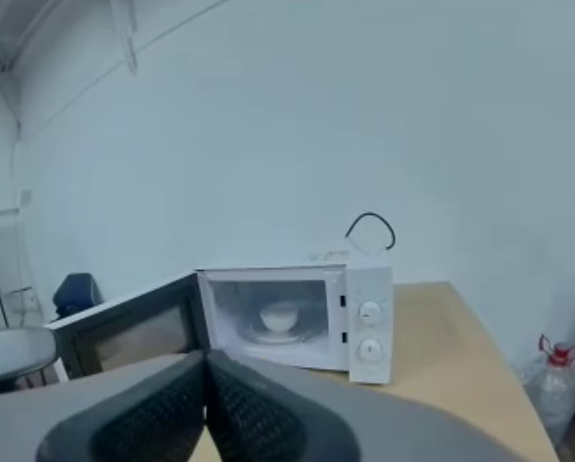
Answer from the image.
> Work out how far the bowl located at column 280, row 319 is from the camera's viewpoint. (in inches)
Approximately 24.5 in
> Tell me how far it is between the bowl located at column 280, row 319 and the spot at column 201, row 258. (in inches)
Approximately 27.2 in
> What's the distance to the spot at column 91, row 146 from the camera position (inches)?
Approximately 49.9 in
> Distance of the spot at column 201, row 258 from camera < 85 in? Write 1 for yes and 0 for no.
1
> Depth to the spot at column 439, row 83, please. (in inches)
Approximately 33.4 in
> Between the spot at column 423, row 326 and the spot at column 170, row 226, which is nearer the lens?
The spot at column 423, row 326
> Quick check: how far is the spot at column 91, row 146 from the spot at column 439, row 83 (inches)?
Approximately 70.6 in
